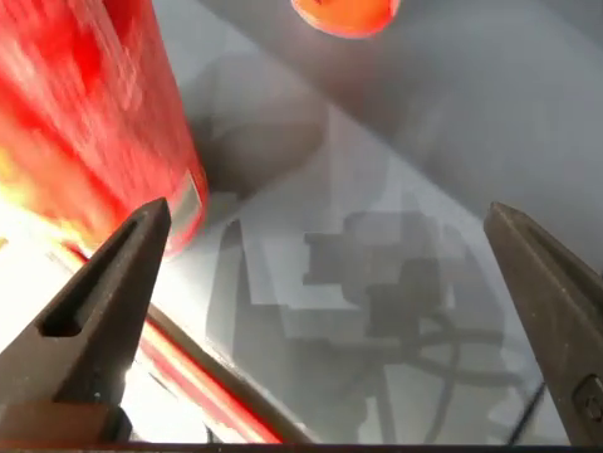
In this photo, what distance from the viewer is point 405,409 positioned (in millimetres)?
189

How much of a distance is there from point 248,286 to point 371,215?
75 mm

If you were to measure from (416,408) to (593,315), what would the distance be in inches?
5.06

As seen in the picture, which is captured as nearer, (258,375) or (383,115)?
(258,375)

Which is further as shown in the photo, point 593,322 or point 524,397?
point 524,397

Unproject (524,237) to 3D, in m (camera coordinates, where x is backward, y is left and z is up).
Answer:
(-0.102, -0.056, -0.003)

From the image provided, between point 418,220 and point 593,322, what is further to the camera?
point 418,220

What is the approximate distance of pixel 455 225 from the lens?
223 millimetres

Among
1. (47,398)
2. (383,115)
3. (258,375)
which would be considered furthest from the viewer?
(383,115)

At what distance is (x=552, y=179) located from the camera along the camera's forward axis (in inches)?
9.58

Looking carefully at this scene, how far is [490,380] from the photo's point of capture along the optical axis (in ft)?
0.652

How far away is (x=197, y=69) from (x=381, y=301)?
0.534 ft

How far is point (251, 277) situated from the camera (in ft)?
0.653

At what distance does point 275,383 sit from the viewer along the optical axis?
7.24 inches

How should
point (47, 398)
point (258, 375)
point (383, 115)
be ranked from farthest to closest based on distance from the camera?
point (383, 115) → point (258, 375) → point (47, 398)

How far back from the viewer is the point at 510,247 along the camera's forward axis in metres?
0.107

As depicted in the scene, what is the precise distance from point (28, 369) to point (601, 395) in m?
0.100

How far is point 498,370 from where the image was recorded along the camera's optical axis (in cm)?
20.1

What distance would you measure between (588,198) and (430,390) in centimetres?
15.4

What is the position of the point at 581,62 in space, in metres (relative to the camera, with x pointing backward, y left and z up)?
(-0.282, -0.195, 0.115)

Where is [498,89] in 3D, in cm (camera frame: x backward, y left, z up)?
(-26.0, -12.6, 8.7)

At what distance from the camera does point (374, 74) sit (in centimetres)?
24.6

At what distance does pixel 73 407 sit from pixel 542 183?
0.848 ft
